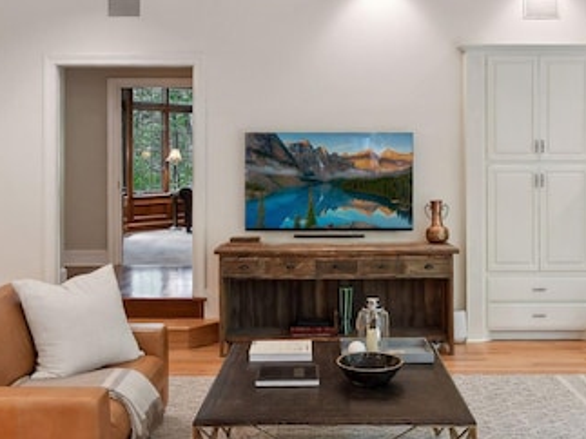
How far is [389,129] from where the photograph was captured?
5545 mm

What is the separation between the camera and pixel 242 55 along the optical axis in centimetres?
551

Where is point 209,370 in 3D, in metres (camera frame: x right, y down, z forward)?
(-0.56, 1.02, 4.86)

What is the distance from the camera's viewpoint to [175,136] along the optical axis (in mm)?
12664

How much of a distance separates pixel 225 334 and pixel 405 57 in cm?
256

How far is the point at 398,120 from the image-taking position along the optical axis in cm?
553

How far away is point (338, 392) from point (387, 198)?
2715 mm

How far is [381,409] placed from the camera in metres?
2.81

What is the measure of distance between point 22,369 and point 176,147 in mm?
9702

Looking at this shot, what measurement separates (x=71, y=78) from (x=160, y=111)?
4121 millimetres

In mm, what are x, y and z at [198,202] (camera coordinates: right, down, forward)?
(-749, -145, 5592)

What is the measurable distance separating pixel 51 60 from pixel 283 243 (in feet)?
7.74

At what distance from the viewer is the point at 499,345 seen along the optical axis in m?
5.44

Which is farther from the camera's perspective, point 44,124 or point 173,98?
point 173,98

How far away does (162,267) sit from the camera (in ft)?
26.3

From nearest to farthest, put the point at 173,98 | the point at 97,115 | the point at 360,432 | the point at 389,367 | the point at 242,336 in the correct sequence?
1. the point at 389,367
2. the point at 360,432
3. the point at 242,336
4. the point at 97,115
5. the point at 173,98

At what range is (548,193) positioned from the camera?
5.45m

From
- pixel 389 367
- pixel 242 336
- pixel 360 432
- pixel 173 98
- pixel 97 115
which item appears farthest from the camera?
pixel 173 98

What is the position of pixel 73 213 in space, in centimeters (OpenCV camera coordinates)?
(-255, -9, 820)

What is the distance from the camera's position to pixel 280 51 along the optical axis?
5.50 m

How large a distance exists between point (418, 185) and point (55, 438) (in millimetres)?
3610

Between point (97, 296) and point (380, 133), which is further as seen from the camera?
point (380, 133)

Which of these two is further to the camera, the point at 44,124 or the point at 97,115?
the point at 97,115
